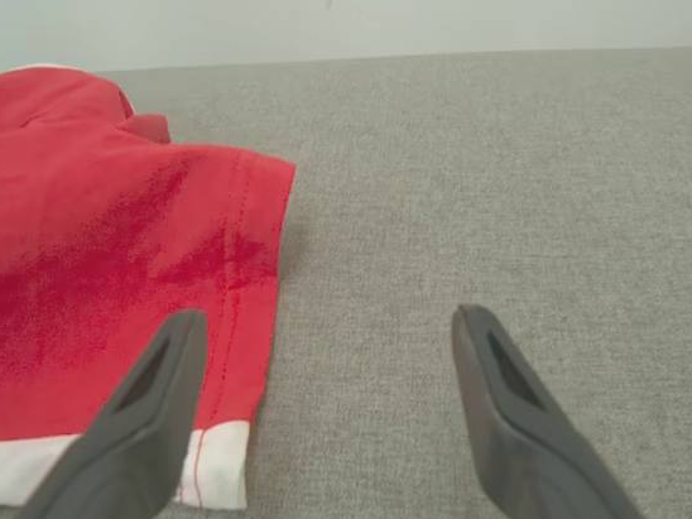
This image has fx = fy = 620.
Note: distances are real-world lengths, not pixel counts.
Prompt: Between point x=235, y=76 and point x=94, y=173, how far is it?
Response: 23.8 centimeters

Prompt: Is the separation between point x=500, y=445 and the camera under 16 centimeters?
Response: yes

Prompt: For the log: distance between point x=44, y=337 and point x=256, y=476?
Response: 8.5 centimeters

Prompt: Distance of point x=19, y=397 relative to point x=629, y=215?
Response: 22.5 centimeters

